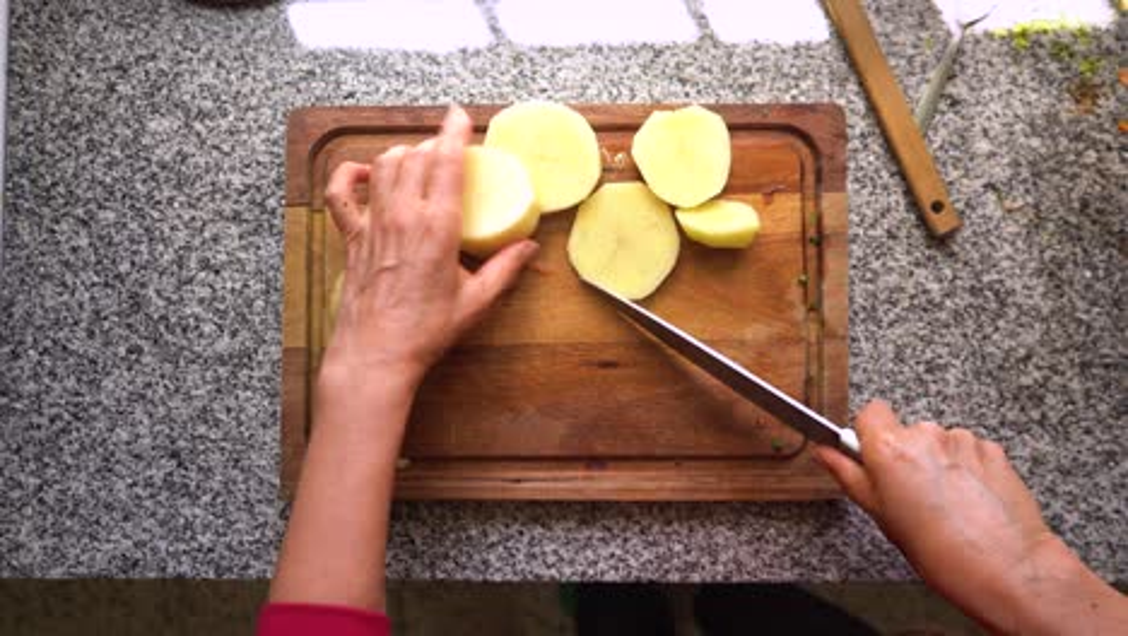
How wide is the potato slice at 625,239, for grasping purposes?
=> 71 millimetres
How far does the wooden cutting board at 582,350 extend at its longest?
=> I make the wooden cutting board at 582,350 about 362 millimetres.
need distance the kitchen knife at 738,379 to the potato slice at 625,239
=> They're about 116 millimetres apart.
